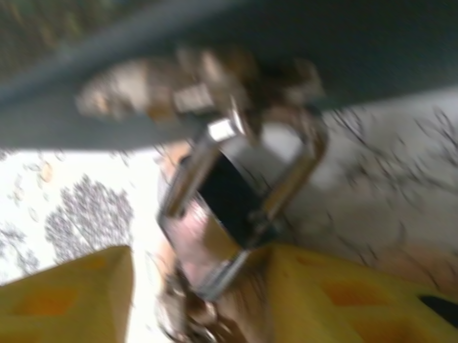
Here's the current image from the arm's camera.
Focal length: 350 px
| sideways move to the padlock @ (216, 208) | Right: 0.4cm. |
